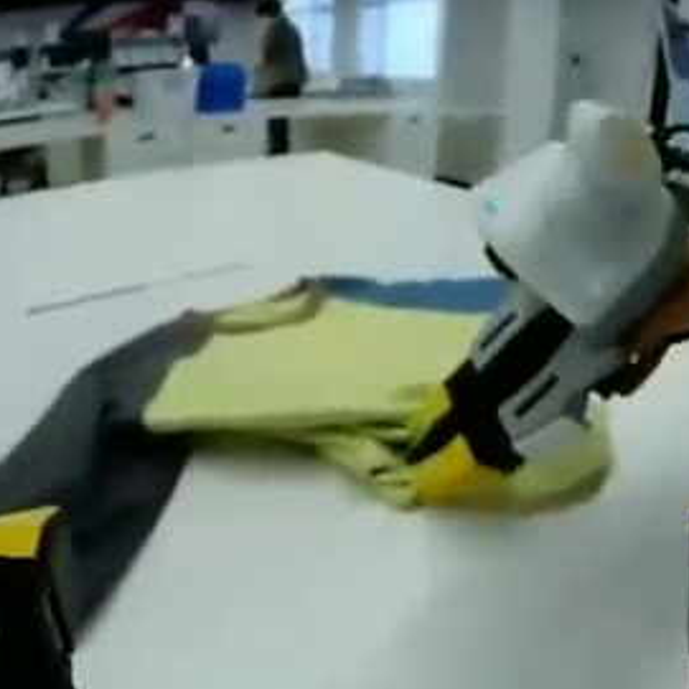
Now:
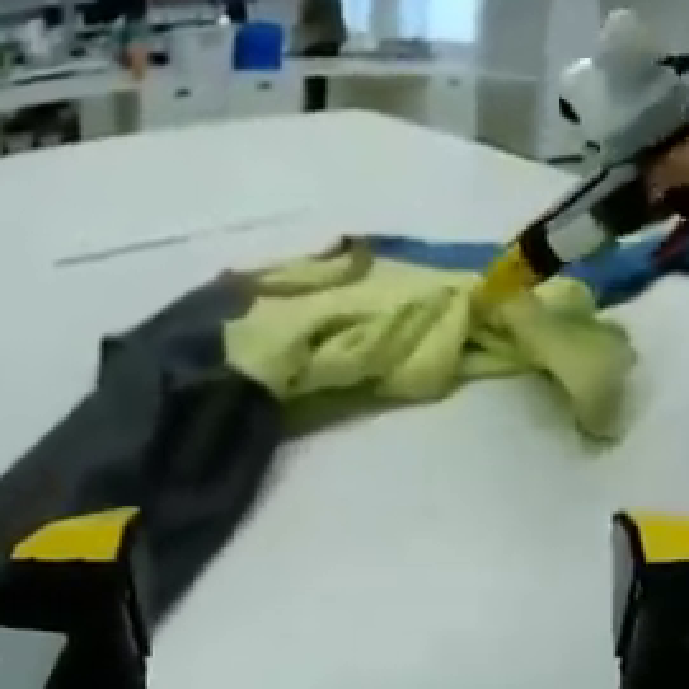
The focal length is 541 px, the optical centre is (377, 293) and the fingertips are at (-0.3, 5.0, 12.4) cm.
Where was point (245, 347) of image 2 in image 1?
[198, 380]
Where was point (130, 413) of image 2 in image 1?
[79, 439]
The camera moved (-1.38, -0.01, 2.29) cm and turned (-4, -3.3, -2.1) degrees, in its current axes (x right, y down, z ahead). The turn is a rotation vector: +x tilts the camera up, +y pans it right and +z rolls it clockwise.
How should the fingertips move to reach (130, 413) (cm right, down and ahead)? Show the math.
Same point in image 1: (79, 439)
Lens distortion: too large to triangulate
Estimated depth ≈ 26.8 cm
Right of the camera ≈ -13.5 cm
Down from the camera ≈ 6.5 cm
From the fingertips = (right, down, depth) - fingertips = (-13.5, 6.5, 26.8) - (-0.3, 5.0, 12.4) = (-13.2, 1.5, 14.4) cm
If I closed now, would that point be between the fingertips? no
